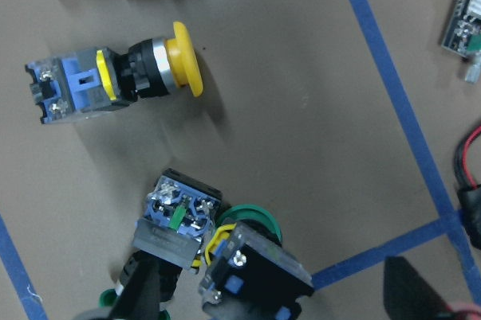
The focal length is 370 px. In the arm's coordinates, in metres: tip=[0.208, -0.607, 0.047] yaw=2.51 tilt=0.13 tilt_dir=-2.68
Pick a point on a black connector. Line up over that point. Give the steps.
Black connector: at (475, 200)
Going straight down, the gripper lands at: (267, 266)
Error right in the picture ≈ 0.124 m
Error up in the picture ≈ 0.018 m
Picture right, in the arm's axes = (cos(yaw), sin(yaw)) = (cos(2.51), sin(2.51)) = (-0.807, 0.590)
Picture up, in the arm's axes = (-sin(yaw), cos(yaw)) = (-0.590, -0.807)
Move = error right * picture right + error up * picture up = 0.124 * (-0.807, 0.590) + 0.018 * (-0.590, -0.807) = (-0.111, 0.059) m
New position = tip + move = (0.208, -0.607) + (-0.111, 0.059) = (0.097, -0.548) m
Length of the move = sqrt((-0.111)^2 + 0.059^2) = 0.126 m
Lined up before moving (within 0.02 m)? 0.126 >= 0.02, so no
